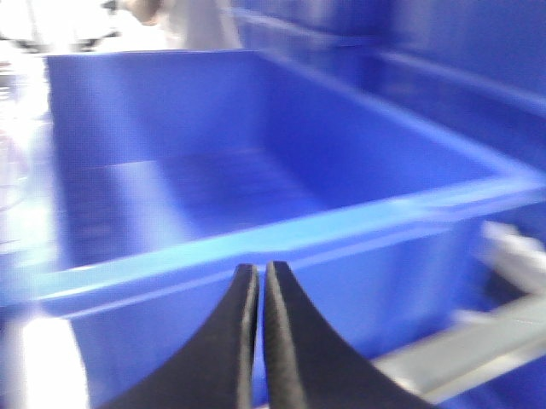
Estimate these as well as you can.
true distance the spot at pixel (84,210) to the spot at pixel (537,262):
51.8 centimeters
smooth-walled open blue bin in frame:
YES
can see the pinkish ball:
NO
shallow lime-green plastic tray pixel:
not in view
estimated depth of the spot at pixel (375,160):
45.8 centimeters
